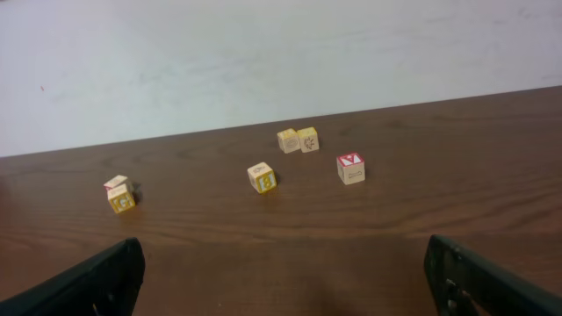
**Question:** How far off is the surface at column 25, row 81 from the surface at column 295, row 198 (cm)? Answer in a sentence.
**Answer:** The surface at column 25, row 81 lies at a distance from the surface at column 295, row 198 of about 73.2 cm.

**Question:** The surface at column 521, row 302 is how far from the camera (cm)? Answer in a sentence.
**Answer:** The distance between the lens and the surface at column 521, row 302 is 5.9 cm.

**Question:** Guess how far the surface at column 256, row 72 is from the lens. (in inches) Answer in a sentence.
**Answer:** The distance between the lens and the surface at column 256, row 72 is 22.7 in.

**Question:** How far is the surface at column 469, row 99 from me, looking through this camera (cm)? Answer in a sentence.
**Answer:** Measured from the camera, the surface at column 469, row 99 is 52.7 cm away.

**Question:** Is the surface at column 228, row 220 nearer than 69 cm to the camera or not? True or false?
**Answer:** true

